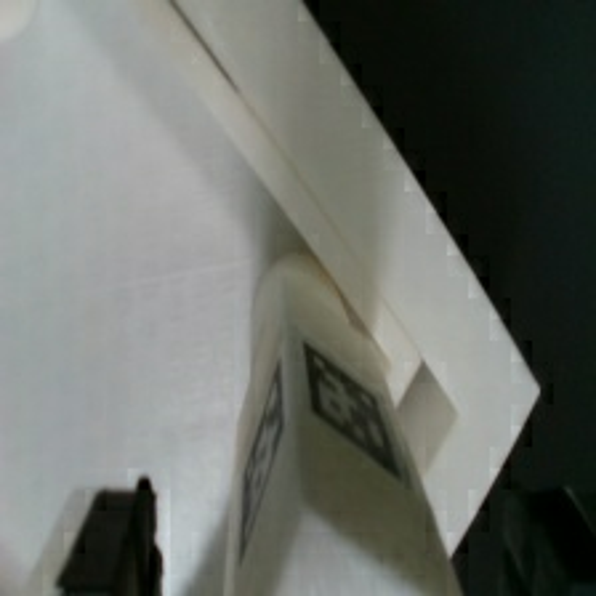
front-most of the surface at (522, 27), the surface at (304, 328) = The surface at (304, 328).
leg in frame = True.
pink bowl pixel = No pink bowl in view.
